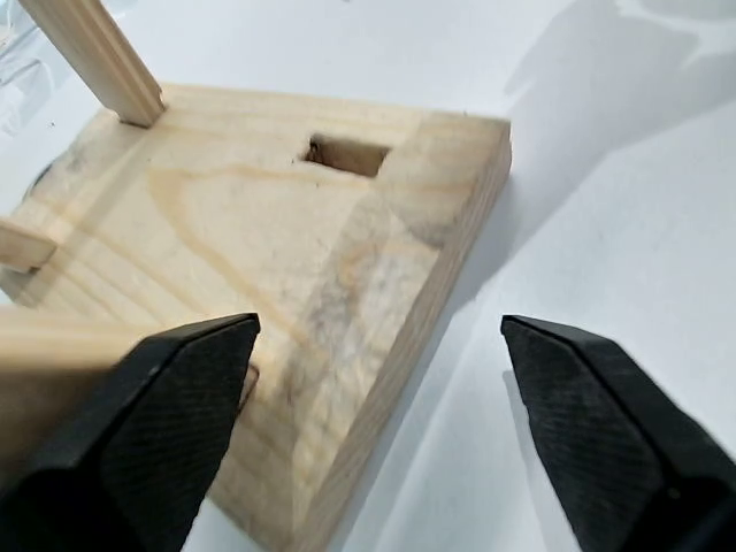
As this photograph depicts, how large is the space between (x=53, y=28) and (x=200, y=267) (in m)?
0.119

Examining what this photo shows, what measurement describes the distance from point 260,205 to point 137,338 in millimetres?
73

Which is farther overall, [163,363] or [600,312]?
[600,312]

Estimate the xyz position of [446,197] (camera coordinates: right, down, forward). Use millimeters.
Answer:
(22, -32, 109)

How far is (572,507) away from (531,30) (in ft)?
0.627

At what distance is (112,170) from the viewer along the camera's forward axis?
172 mm

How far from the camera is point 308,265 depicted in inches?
4.53

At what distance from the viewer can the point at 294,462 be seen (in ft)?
0.298

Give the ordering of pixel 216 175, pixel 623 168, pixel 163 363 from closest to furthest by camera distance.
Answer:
pixel 163 363 < pixel 623 168 < pixel 216 175

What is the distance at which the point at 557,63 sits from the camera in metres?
0.147

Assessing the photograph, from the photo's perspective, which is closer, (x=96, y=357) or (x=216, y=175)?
(x=96, y=357)

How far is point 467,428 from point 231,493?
0.066m

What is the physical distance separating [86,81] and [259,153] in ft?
0.321

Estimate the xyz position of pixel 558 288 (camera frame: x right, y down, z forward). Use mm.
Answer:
(57, -4, 108)

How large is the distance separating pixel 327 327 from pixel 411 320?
0.025m

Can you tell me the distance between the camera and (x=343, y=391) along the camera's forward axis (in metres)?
0.094

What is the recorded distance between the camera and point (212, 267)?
5.05 inches

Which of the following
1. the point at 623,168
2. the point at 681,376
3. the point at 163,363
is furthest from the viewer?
the point at 623,168

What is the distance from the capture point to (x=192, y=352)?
0.226ft

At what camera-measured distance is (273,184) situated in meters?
0.135

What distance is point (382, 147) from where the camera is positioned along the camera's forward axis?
126mm

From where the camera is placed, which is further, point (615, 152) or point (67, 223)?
point (67, 223)

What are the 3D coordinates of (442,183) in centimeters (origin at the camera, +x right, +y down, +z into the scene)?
(2.1, -3.7, 11.1)
